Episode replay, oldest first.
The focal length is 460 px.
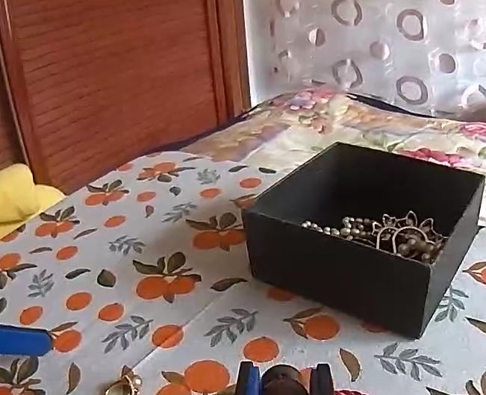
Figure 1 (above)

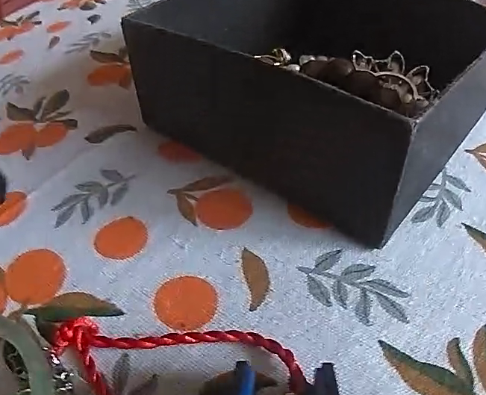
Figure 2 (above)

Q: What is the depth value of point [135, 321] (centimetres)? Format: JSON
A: {"result_cm": 14.2}
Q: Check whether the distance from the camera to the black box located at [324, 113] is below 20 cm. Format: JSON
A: {"result": true}
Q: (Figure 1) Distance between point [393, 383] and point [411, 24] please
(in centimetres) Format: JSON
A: {"result_cm": 203.6}
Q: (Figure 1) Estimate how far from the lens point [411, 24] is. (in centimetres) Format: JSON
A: {"result_cm": 191.7}
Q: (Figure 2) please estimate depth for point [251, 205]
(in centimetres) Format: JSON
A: {"result_cm": 17.5}
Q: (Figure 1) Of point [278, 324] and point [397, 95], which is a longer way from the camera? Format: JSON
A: {"result": "point [397, 95]"}
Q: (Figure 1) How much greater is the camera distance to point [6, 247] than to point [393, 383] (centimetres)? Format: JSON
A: {"result_cm": 18.8}
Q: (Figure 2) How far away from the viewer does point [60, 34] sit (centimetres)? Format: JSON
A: {"result_cm": 31.6}
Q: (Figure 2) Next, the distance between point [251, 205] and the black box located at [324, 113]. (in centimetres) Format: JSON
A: {"result_cm": 5.3}
